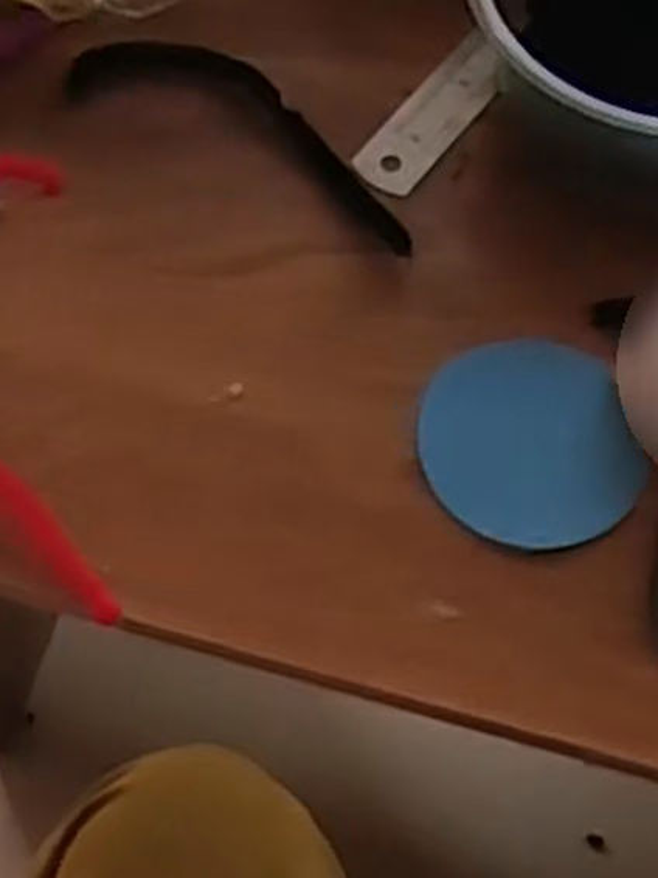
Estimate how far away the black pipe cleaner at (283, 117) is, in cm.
35.8
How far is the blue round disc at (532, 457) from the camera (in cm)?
32.0
